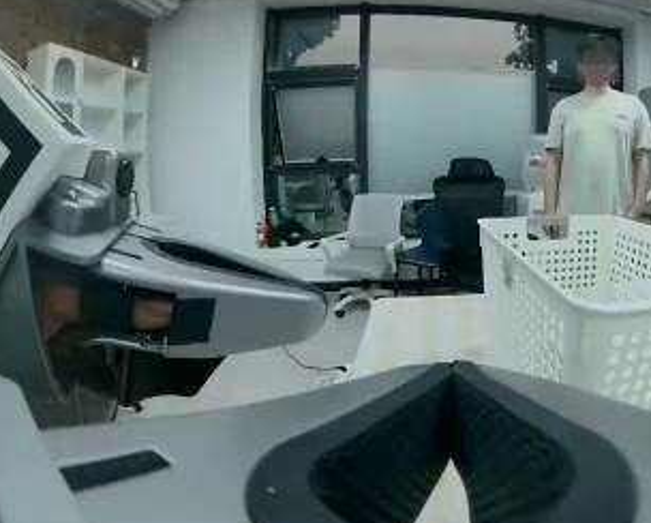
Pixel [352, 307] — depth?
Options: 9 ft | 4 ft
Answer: 9 ft
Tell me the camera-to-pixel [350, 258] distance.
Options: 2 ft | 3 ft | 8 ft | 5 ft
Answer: 8 ft
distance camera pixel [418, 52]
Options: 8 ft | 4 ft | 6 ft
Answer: 8 ft
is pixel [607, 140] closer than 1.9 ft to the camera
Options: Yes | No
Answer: No
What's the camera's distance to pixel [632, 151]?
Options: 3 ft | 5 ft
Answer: 3 ft
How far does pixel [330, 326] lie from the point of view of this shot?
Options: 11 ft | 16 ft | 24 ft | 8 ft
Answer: 8 ft
